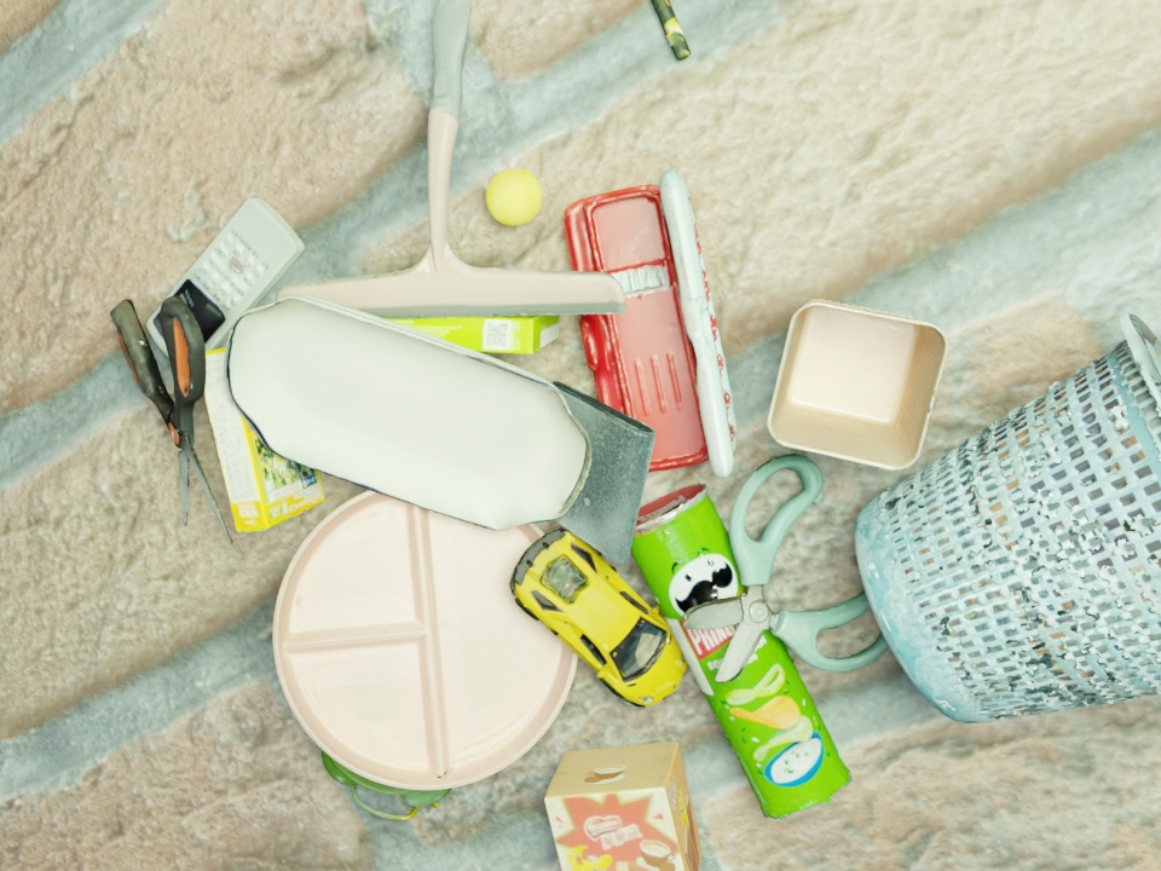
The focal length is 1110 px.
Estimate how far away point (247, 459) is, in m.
0.84
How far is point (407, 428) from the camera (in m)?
0.76
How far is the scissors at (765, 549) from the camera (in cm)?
76.0
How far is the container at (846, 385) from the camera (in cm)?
71.0
